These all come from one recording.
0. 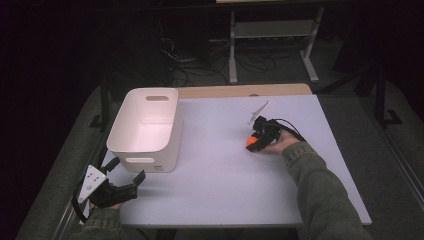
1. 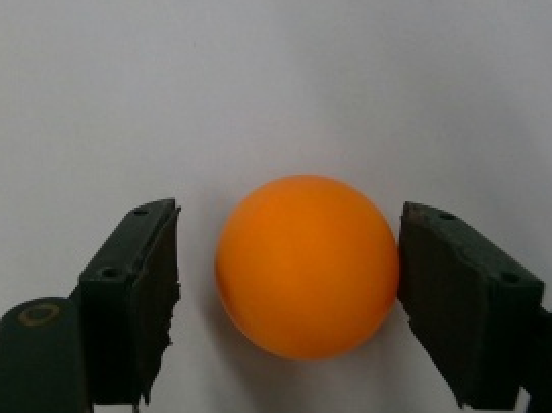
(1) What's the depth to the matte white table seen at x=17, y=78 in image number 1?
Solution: Around 0.126 m.
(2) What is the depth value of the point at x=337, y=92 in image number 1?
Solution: Around 0.127 m.
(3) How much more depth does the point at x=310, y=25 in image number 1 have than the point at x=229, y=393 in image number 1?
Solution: Around 0.020 m.
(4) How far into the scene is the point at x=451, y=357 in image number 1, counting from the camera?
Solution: Around 0.078 m.
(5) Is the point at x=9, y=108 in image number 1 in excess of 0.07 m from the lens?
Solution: Yep.
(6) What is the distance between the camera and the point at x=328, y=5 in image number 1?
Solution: Around 0.133 m.
